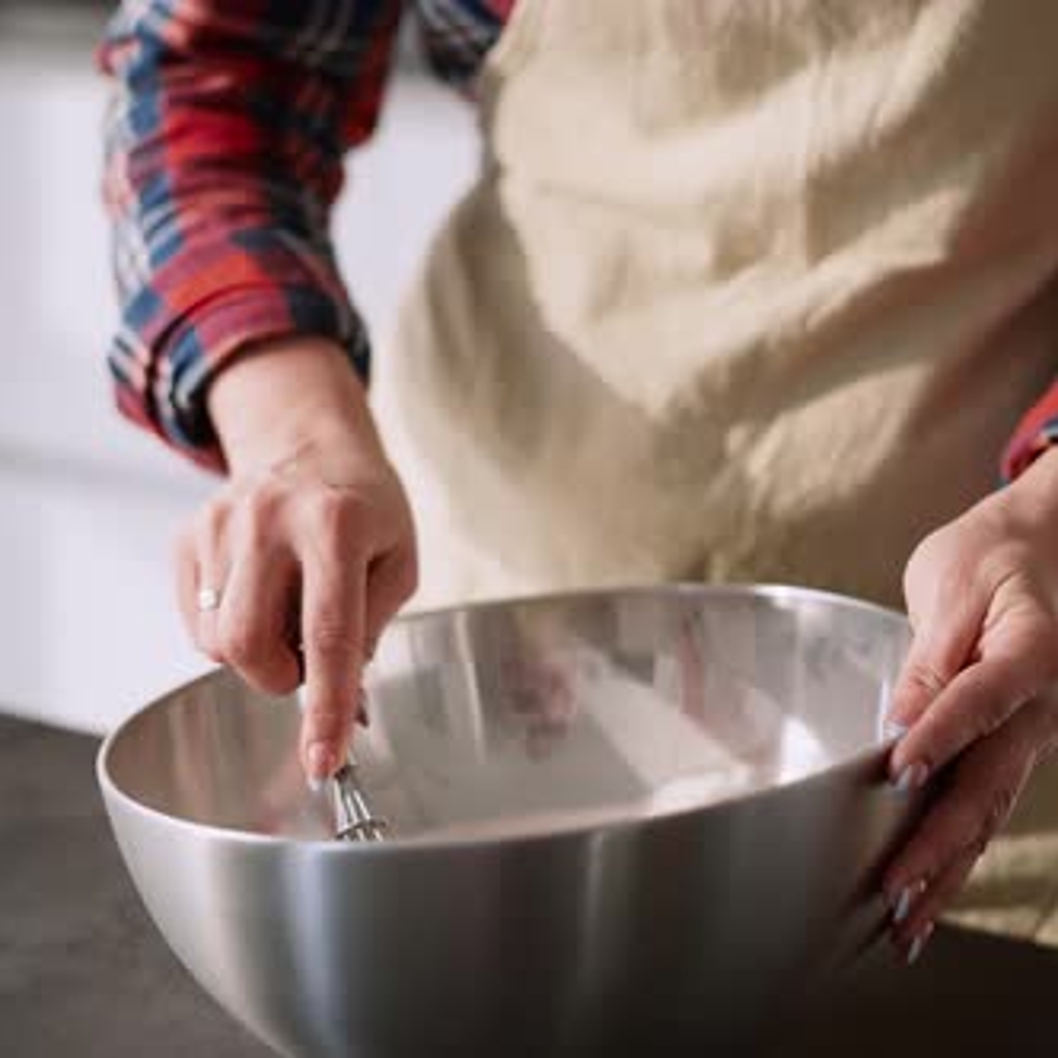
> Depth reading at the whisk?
1.48 meters
